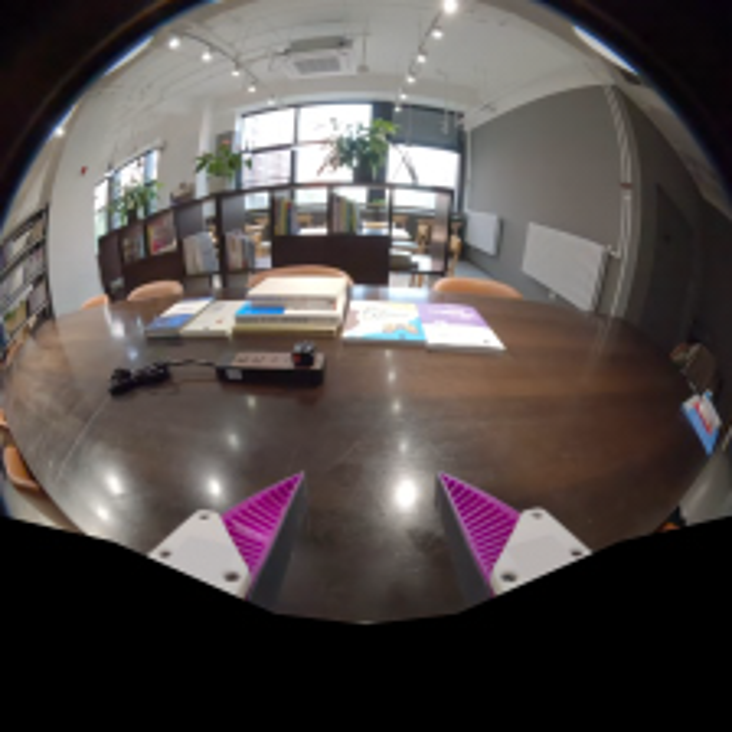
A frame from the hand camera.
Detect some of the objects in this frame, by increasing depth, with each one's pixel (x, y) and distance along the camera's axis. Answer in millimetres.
1. black power cable: [161, 374]; 501 mm
2. power strip: [240, 367]; 505 mm
3. thick white book: [253, 312]; 677 mm
4. thick white book: [282, 292]; 682 mm
5. purple and white book: [459, 328]; 713 mm
6. blue and white book: [367, 321]; 726 mm
7. blue and white book: [181, 315]; 727 mm
8. thick white book: [217, 318]; 731 mm
9. orange chair: [155, 289]; 1075 mm
10. orange chair: [449, 285]; 1076 mm
11. green potted plant: [361, 148]; 1438 mm
12. green potted plant: [220, 168]; 1567 mm
13. white radiator: [570, 266]; 2356 mm
14. white radiator: [482, 230]; 4574 mm

